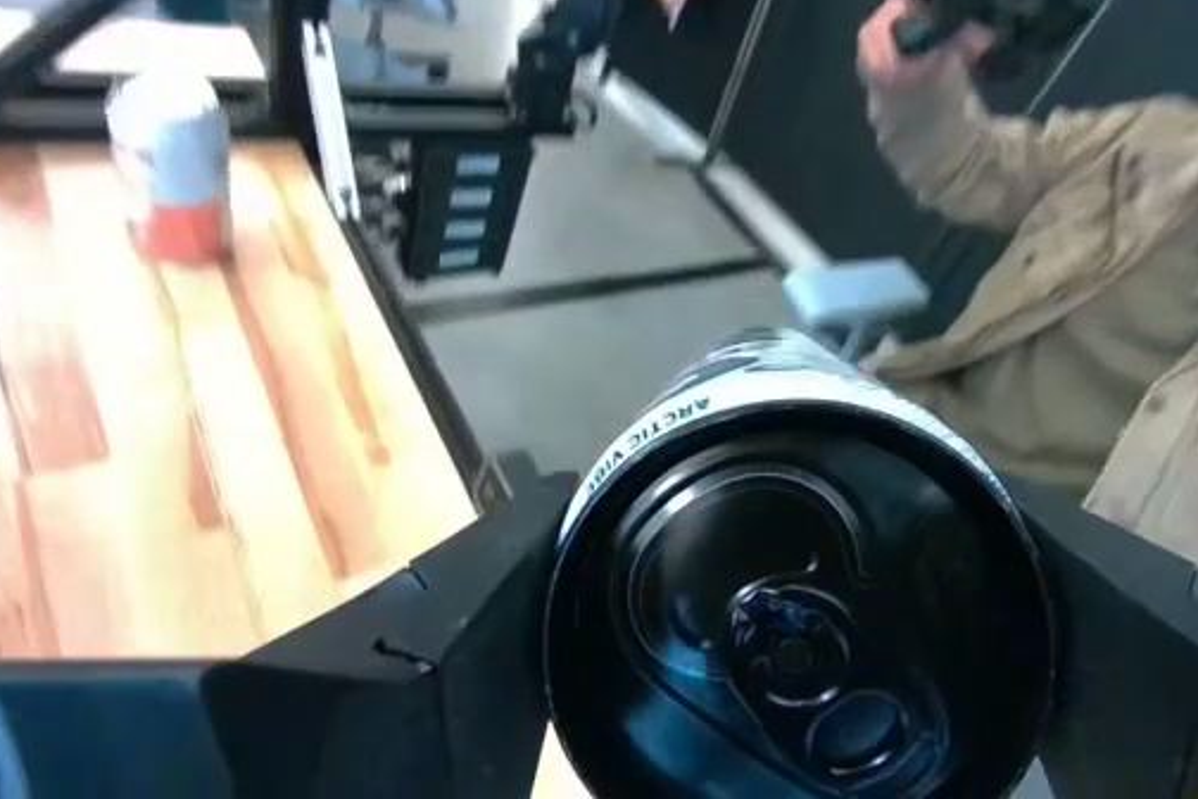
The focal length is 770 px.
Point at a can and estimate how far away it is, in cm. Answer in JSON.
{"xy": [169, 131], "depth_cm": 48.1}
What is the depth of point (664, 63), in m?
2.67
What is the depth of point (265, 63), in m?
0.69
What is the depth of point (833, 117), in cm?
225.9
